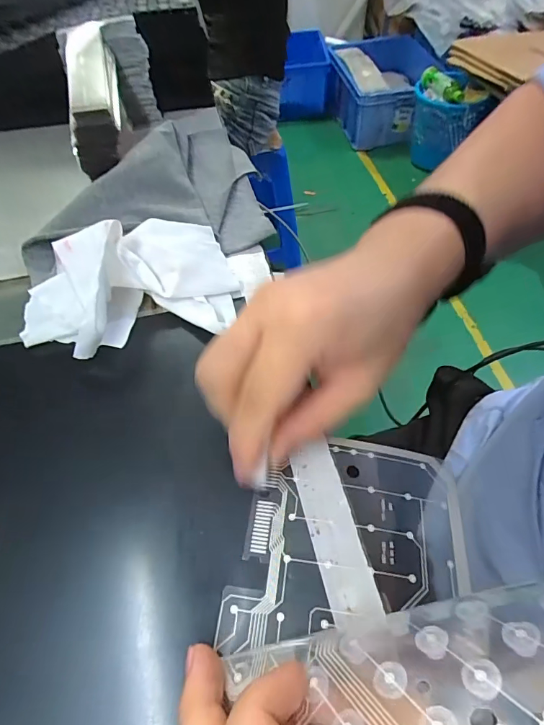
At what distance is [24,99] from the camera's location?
0.412 meters

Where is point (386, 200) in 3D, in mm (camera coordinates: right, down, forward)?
(514, -726, 1898)

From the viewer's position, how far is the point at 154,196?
1.079 ft

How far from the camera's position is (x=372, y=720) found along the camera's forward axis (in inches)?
4.82

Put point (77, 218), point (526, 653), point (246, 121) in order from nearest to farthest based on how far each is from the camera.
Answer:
point (526, 653) < point (77, 218) < point (246, 121)

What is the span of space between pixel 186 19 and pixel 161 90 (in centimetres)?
7.0

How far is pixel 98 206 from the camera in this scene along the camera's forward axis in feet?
1.067

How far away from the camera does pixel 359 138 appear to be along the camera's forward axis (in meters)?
2.217

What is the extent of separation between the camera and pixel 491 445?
377mm

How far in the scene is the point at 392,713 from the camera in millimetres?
121

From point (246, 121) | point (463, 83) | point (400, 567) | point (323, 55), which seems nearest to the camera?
point (400, 567)

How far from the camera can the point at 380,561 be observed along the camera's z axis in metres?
0.190

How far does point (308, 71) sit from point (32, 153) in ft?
7.283

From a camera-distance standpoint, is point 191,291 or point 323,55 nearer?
point 191,291

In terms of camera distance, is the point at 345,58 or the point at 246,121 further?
the point at 345,58

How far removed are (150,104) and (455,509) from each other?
44.8 cm

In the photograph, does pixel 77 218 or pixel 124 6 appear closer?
pixel 77 218

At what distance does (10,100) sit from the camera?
1.357ft

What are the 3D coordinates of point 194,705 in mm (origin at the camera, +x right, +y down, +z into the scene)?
(-27, 117, 141)

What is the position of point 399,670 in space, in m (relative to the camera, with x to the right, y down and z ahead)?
(0.040, 0.098, 0.131)

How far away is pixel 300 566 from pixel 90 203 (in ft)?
0.973

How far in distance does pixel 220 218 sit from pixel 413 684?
1.000ft

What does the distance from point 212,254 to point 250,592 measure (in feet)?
0.690
